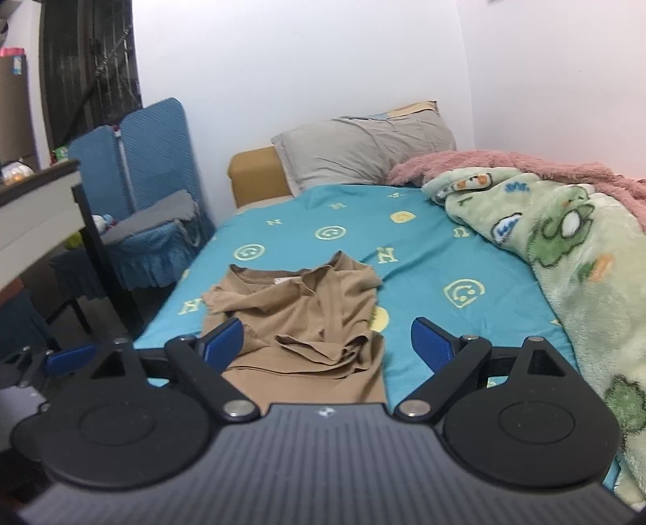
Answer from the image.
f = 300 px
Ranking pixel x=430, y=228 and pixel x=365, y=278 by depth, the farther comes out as pixel x=430, y=228.
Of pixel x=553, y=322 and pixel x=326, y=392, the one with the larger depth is pixel x=553, y=322.
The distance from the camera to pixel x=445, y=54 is 106.2 centimetres.
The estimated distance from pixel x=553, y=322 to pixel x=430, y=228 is 38.7 centimetres.
